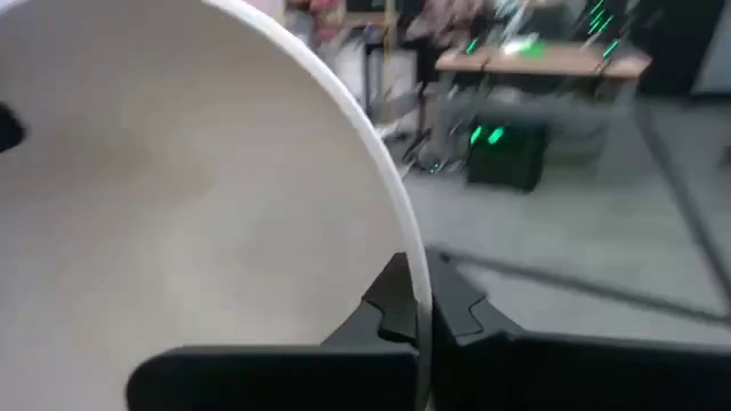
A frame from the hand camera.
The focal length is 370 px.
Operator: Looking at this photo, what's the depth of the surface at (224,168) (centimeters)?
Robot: 13.0 cm
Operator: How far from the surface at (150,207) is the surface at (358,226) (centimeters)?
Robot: 8.4 cm
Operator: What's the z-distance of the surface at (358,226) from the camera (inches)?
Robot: 4.5 in
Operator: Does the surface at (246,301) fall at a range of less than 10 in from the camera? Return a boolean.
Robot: True
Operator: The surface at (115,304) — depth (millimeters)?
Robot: 138 mm
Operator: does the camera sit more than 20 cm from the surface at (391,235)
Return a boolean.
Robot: False
